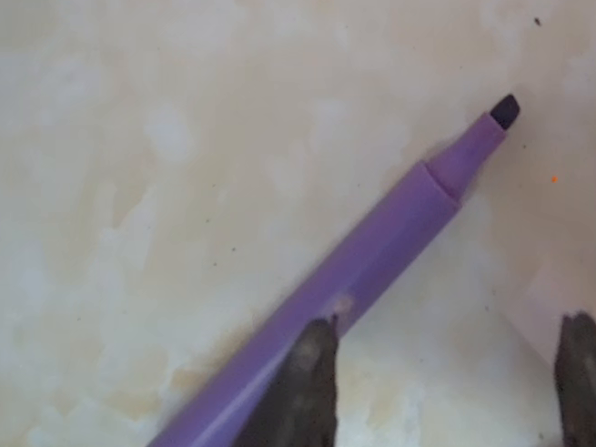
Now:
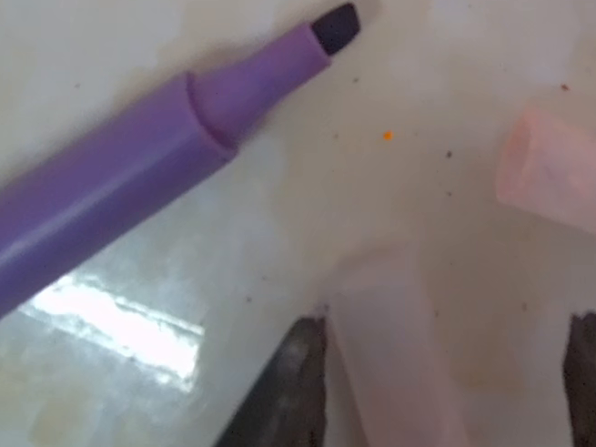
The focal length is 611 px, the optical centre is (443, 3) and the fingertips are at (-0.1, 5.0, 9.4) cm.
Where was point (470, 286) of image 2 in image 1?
out of view
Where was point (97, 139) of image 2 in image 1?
[378, 211]
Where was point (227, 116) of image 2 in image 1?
[451, 177]
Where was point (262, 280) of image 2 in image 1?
[492, 293]
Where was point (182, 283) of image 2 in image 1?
[441, 304]
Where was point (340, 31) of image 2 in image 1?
[508, 113]
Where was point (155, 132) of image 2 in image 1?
[408, 202]
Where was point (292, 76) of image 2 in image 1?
[485, 147]
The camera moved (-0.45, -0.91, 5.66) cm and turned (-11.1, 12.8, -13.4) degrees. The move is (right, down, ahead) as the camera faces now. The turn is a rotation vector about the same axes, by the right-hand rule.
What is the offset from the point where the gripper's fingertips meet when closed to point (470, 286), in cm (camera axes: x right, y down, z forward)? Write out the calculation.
Match in image 1: out of view, so can't triangulate
Estimated depth: about 10.6 cm
Right of the camera: about 0.5 cm
Down from the camera: about 4.6 cm
From the fingertips = (right, down, depth) - fingertips = (0.5, 4.6, 10.6) - (-0.1, 5.0, 9.4) = (0.6, -0.4, 1.2) cm
Would the fingertips close on that exact spot? maybe
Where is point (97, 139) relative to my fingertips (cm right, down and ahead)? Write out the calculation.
Match in image 1: (378, 211)
Lens distortion: small
With the camera's turn undone = (378, 211) rotated by (11.1, -12.8, 13.4) degrees = (207, 57)
Shift in x = 207 - 97 = 110 px
Pixels from centre = 207 - 443 = -236 px
Depth = (focal length * move right - pixels from centre * move ahead) / shift = (611 * (-0.45) - (-236) * 5.66) / 110 = (-274.95 - (-1335.76)) / 110 = 1060.81 / 110 = 9.6 cm
Right of the camera: about -5.5 cm
Down from the camera: about 2.0 cm
From the fingertips = (right, down, depth) - fingertips = (-5.5, 2.0, 9.6) - (-0.1, 5.0, 9.4) = (-5.4, -3.0, 0.2) cm
Would the fingertips close on that exact spot? no
